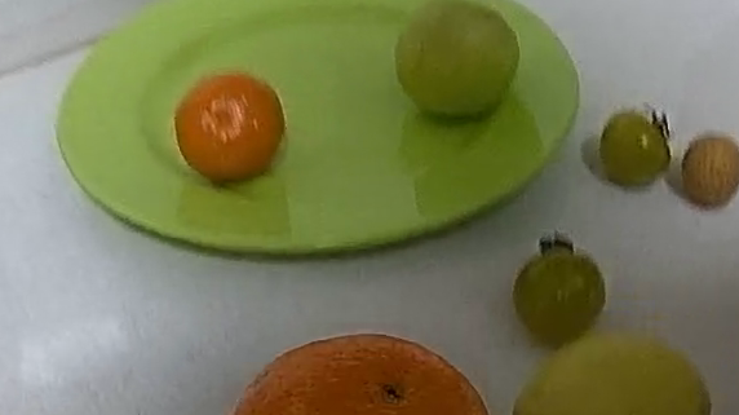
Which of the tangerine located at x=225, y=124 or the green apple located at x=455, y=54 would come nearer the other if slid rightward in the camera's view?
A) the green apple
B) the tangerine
B)
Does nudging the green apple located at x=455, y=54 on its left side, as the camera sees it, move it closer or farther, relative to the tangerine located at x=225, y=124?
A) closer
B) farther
B)
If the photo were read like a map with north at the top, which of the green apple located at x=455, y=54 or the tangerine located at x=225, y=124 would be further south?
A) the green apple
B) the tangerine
B)
